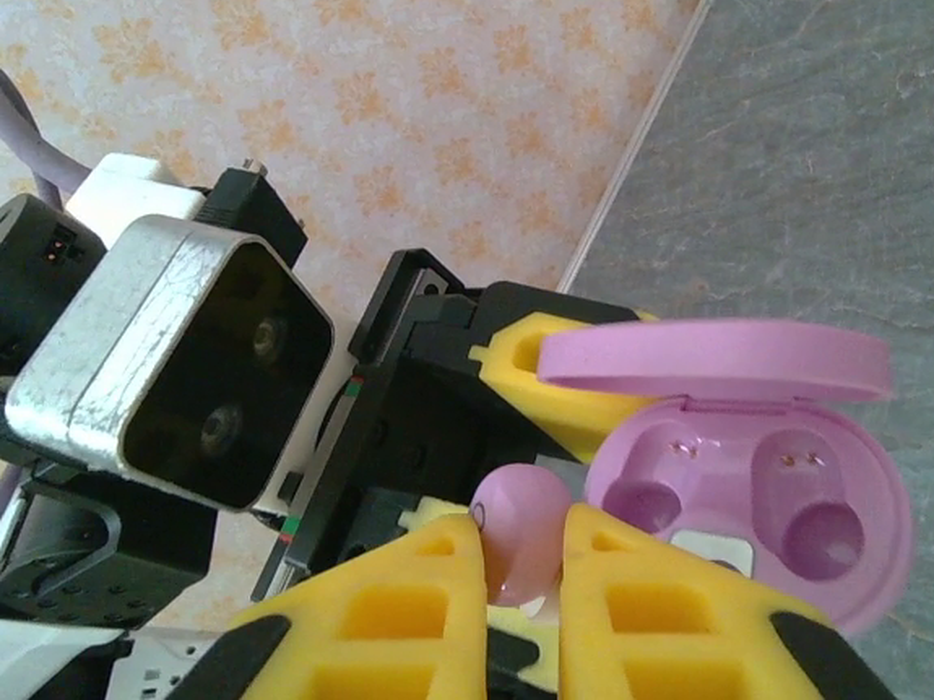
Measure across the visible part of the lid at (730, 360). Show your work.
Physical size ≈ 5.6 cm
Opposite edges: (540, 360), (889, 360)
Size in the image = 889 - 540 = 349 px
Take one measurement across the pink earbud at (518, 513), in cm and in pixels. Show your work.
Physical size ≈ 1.9 cm
Opposite edges: (504, 604), (526, 465)
Size in the image = √((526 - 504)² + (604 - 465)²) = 141 px
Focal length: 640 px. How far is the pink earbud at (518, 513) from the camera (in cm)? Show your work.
Distance from the camera = focal length × physical size / size in the image = 640 × 1.9 / 141 = 8.6 cm
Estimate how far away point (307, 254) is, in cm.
65.1
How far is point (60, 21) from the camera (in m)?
0.506
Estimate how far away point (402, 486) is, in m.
0.153
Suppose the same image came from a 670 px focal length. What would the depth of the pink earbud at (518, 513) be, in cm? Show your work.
Distance from the camera = focal length × physical size / size in the image = 670 × 1.9 / 141 = 9.0 cm
